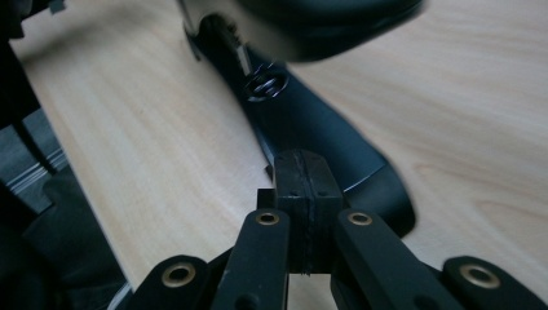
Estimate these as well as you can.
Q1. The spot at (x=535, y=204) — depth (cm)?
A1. 12

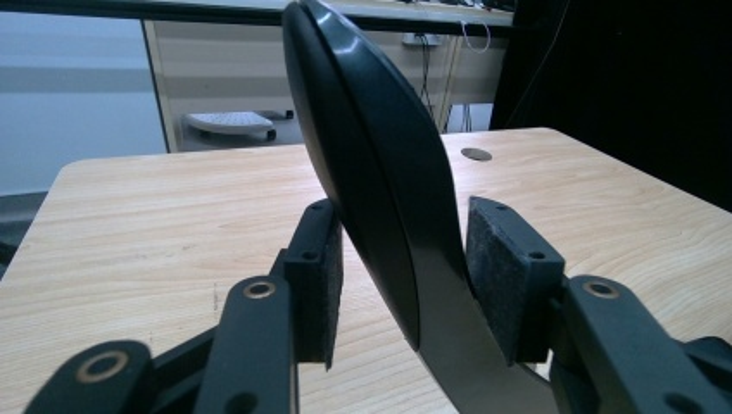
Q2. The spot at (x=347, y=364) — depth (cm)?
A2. 26

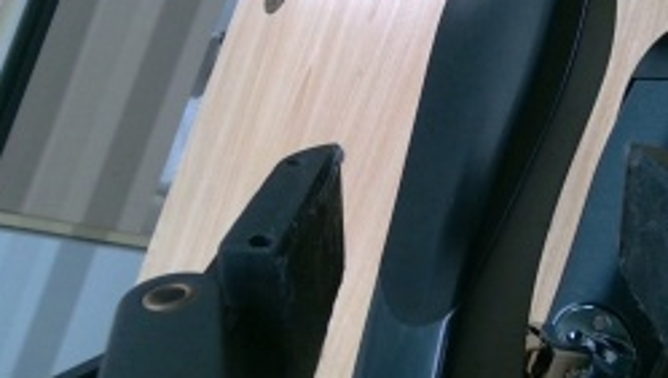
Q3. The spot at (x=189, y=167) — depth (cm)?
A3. 54

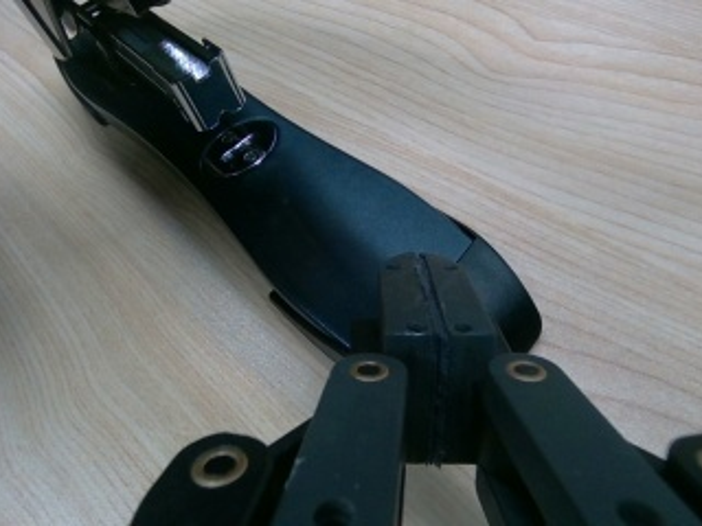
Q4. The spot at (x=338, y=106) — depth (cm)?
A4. 19

